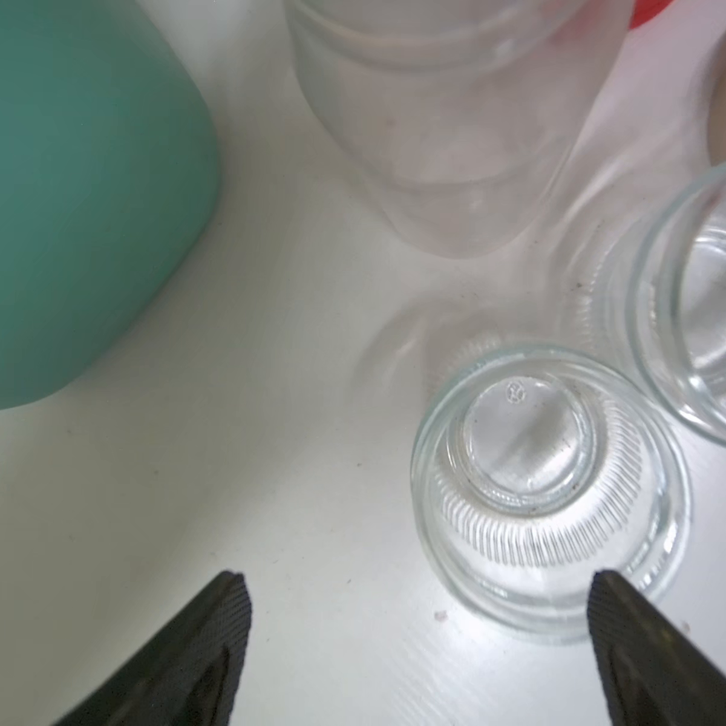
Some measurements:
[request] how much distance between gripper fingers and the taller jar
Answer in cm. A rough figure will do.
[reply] approx. 17 cm
